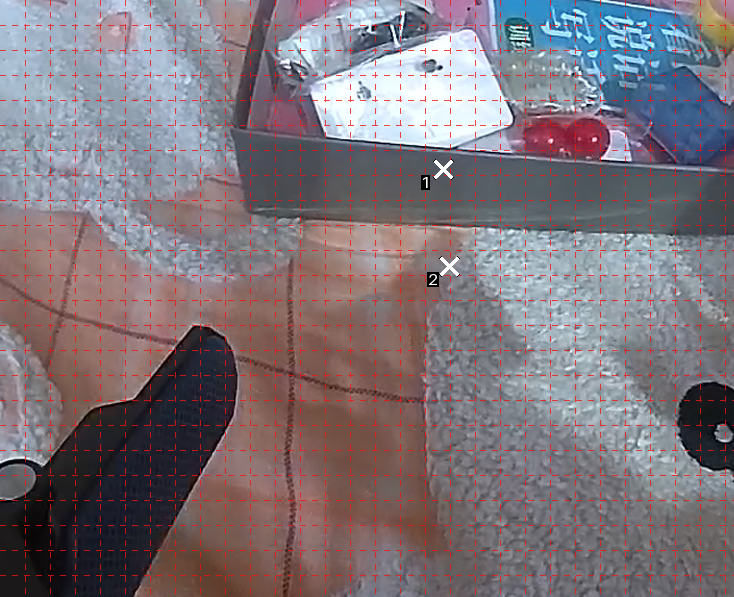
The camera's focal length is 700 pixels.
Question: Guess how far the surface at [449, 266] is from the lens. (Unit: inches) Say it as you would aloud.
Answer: Nine inches.

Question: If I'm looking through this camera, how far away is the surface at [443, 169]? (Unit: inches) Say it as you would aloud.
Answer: Nine inches.

